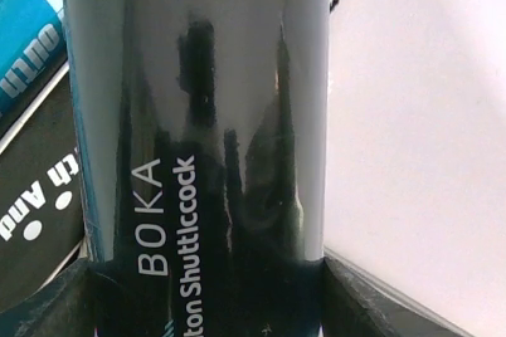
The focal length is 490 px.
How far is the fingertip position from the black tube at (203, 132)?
around 5.5 centimeters
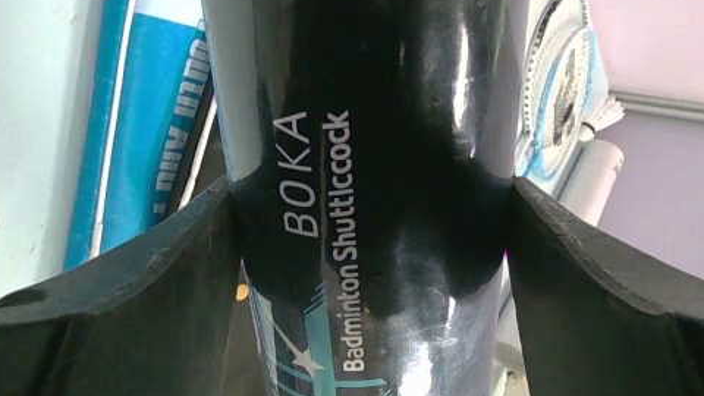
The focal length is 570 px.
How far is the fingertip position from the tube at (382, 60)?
around 6.0 centimeters
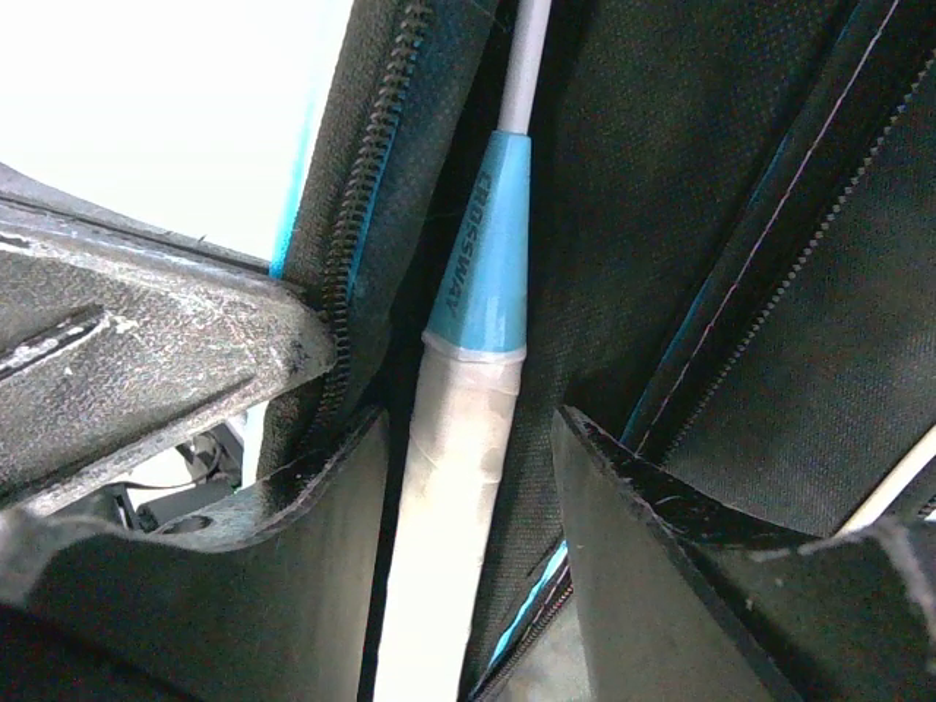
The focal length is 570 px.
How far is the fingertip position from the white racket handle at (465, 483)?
around 2.0 centimeters
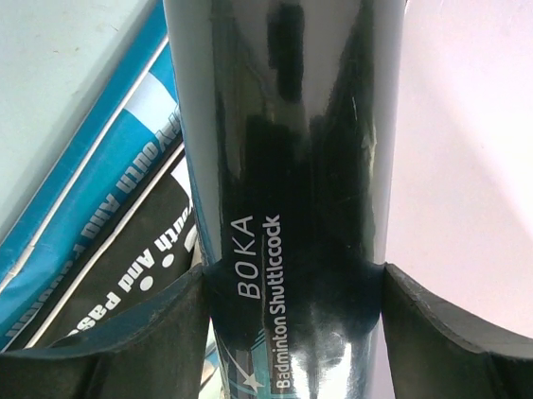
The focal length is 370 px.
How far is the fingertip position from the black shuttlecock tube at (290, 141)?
around 7.0 centimeters
